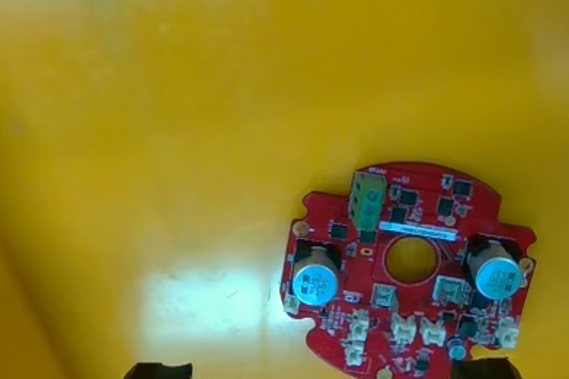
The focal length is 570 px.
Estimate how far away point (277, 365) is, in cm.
24.2
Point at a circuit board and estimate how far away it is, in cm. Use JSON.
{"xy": [338, 266], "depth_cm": 20.4}
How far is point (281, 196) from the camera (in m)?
0.210
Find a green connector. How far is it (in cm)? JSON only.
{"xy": [367, 198], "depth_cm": 20.2}
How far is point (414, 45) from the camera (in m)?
0.187
